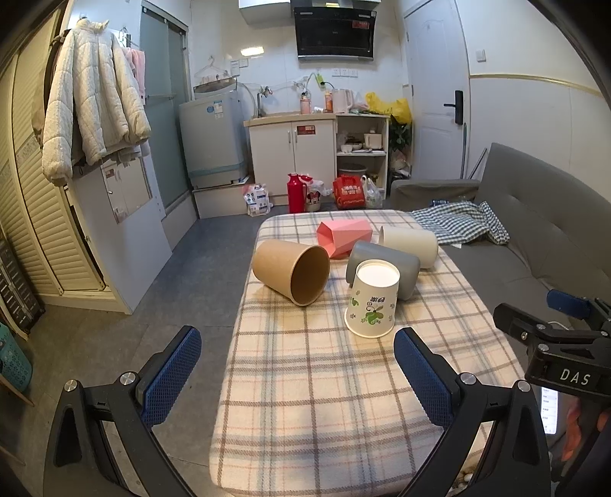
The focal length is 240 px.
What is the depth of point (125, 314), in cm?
104.8
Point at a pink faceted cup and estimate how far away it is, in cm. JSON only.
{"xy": [344, 237], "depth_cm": 41.8}
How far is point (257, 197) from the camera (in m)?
1.90
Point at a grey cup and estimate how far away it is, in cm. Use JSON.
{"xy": [384, 252], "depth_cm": 32.7}
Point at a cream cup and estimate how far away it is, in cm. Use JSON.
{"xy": [411, 247], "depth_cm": 36.1}
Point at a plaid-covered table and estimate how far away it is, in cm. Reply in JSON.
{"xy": [325, 401], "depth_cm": 22.0}
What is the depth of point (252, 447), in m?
0.18
